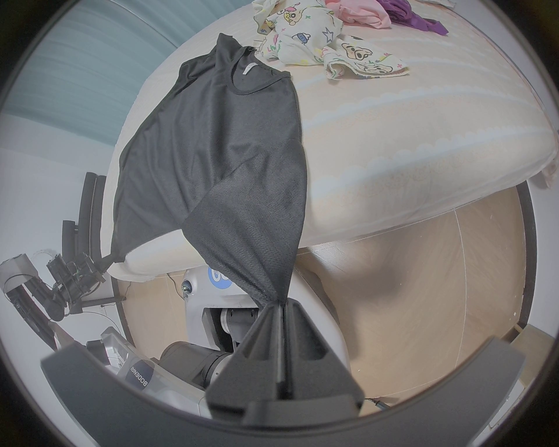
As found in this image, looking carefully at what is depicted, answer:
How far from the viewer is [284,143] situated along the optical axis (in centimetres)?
15.1

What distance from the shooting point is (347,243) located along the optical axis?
21.08 inches

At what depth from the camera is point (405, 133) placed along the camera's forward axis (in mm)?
115

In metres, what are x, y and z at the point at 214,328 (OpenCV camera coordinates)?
(-0.218, 0.355, 0.423)

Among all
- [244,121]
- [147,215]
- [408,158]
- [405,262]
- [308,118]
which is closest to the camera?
[408,158]

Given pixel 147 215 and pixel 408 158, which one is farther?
pixel 147 215

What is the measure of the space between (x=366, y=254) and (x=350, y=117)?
0.498 meters

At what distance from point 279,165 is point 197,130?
0.157 metres

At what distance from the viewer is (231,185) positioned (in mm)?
159

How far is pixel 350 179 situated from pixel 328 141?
47mm

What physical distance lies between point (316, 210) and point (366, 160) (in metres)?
0.072

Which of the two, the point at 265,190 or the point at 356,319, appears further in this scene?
the point at 356,319

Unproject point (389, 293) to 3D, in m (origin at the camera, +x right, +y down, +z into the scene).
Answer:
(0.406, 0.255, 0.449)

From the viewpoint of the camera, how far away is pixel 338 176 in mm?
139

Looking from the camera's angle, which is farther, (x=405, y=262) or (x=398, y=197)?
(x=405, y=262)

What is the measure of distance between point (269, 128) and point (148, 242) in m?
0.304

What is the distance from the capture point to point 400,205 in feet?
0.462

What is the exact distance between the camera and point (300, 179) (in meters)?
0.139

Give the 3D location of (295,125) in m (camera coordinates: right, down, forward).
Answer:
(0.019, -0.111, 0.152)

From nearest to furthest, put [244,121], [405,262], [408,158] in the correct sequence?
[408,158]
[244,121]
[405,262]

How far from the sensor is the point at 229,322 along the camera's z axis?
0.424 metres

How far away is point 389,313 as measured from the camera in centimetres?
43.4

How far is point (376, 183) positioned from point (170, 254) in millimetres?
322
